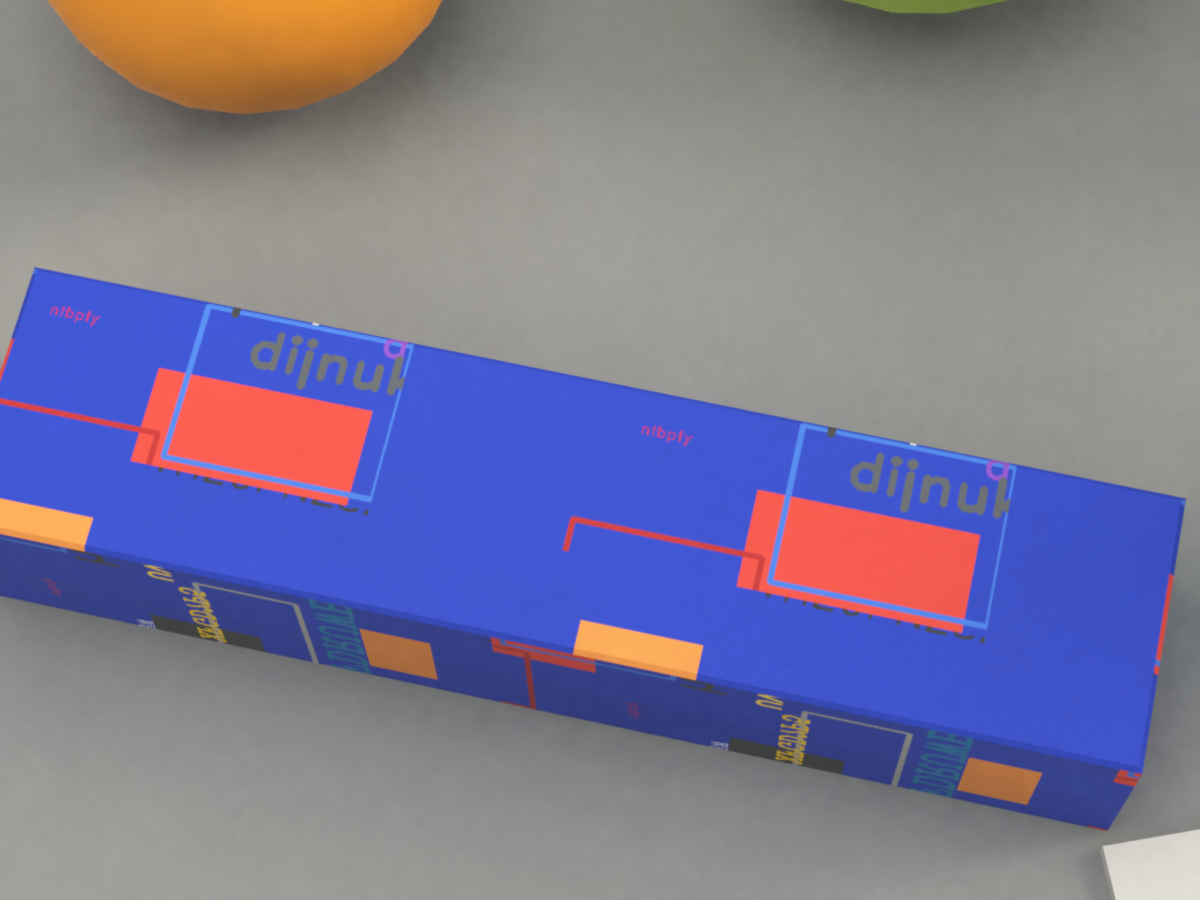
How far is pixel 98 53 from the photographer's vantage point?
48.5 cm

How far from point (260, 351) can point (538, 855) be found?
0.09m

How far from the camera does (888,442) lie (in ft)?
1.48

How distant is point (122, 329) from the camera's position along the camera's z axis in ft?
1.51

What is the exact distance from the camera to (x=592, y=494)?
44.9cm

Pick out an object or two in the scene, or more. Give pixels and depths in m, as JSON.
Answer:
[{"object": "box", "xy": [585, 547], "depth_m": 0.446}]

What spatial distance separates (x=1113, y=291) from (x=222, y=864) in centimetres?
18.4

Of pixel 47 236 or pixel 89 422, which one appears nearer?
pixel 89 422

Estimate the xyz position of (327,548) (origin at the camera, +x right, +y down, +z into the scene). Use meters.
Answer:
(-0.043, 0.015, 0.446)

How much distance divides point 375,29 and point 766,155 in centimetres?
7.8

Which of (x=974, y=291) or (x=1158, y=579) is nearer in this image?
(x=1158, y=579)

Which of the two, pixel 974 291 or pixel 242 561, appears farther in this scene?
pixel 974 291

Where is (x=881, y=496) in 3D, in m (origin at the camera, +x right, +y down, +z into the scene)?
(0.044, 0.007, 0.448)

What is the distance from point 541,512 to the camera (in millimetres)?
448

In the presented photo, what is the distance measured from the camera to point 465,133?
515mm

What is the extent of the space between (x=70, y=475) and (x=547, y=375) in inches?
3.06

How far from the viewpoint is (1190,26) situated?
1.709ft

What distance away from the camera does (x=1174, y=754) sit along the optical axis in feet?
1.54
